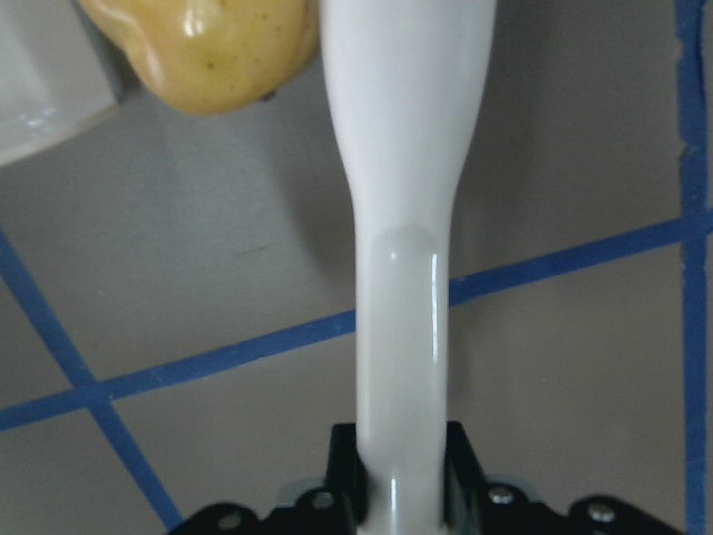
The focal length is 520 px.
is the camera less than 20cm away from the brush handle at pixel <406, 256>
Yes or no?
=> Yes.
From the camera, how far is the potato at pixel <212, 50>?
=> It's roughly 12.4cm from the lens.
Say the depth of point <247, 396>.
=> 20.8cm, roughly.
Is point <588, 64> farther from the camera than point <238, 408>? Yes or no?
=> No.
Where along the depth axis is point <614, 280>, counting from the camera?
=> 19.6cm from the camera.
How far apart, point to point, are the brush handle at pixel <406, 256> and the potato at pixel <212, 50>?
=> The distance is about 6.8cm.
